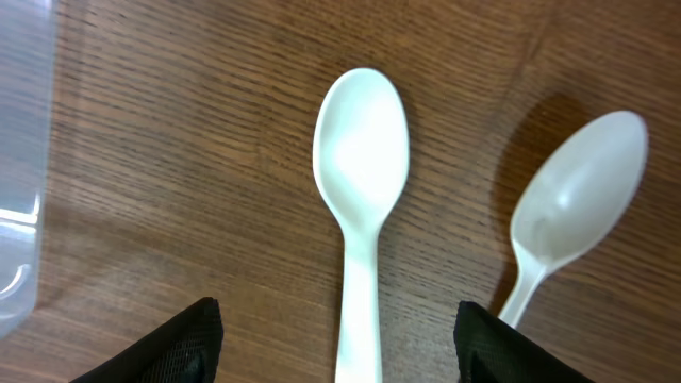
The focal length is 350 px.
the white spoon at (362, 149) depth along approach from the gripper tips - 1.6 in
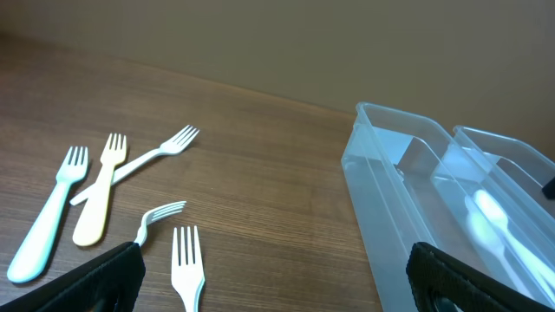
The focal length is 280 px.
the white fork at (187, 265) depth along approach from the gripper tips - 4.3 in
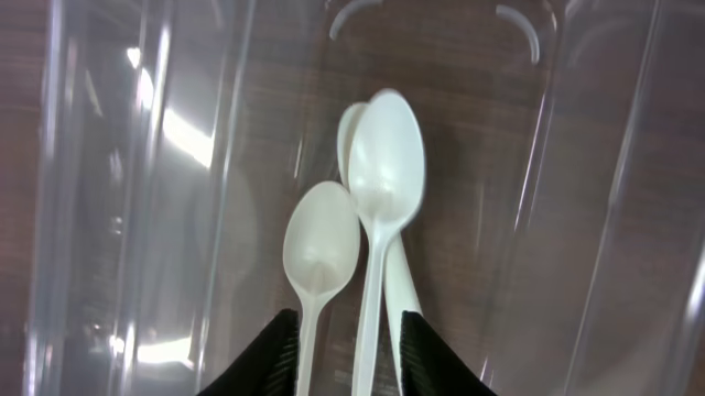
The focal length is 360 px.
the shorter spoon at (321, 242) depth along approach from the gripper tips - 3.1 in
